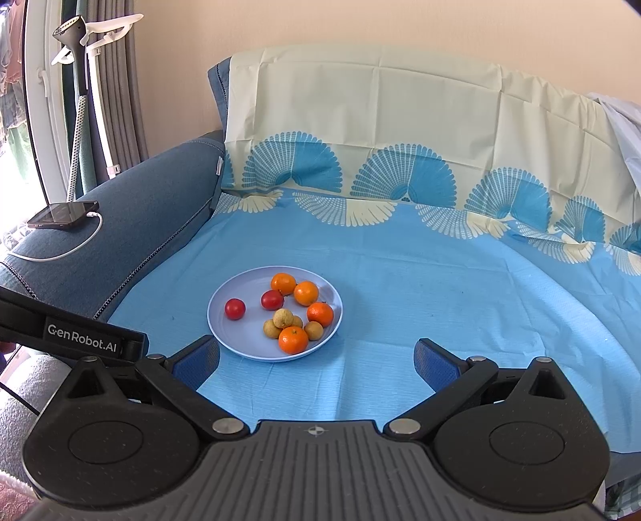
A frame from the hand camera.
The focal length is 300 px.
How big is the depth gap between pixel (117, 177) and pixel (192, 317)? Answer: ~8.3 cm
